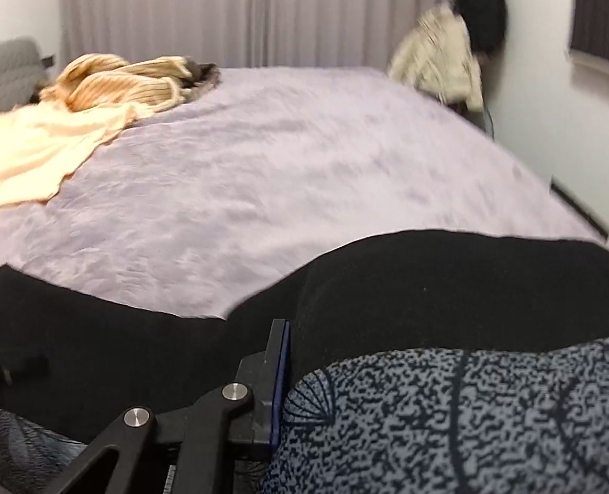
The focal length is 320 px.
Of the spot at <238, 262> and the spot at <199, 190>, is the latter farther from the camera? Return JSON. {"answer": true}
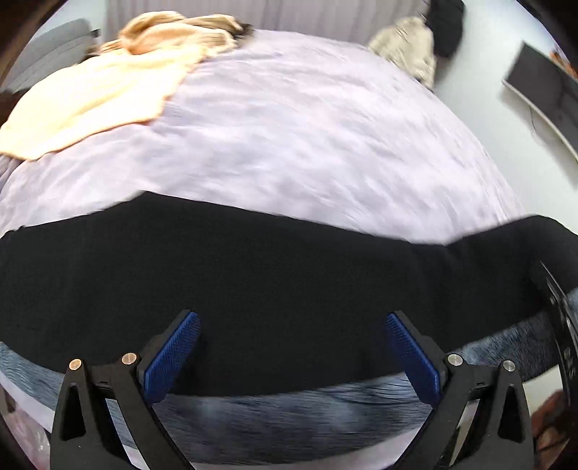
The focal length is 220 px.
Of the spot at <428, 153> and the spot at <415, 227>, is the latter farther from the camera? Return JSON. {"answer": false}
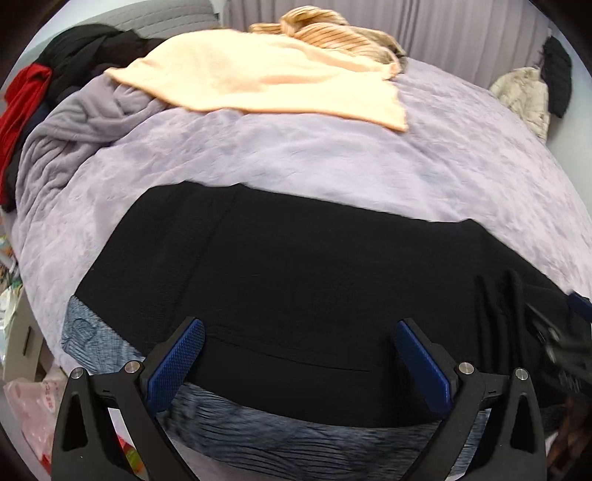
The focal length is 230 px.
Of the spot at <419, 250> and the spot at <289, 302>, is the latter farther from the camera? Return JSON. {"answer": false}
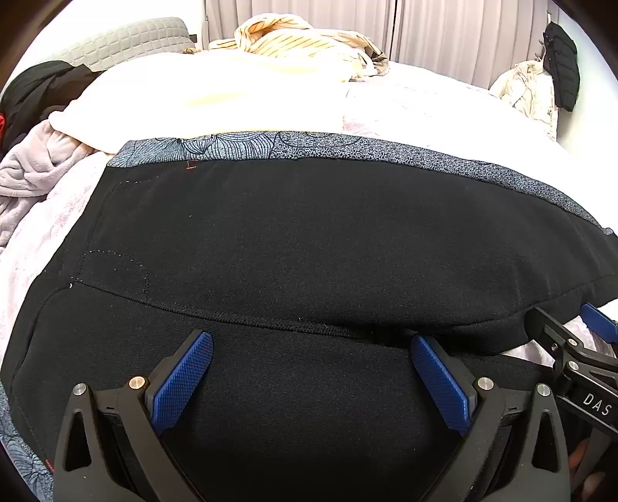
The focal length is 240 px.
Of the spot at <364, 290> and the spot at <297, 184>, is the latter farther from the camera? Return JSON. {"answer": true}
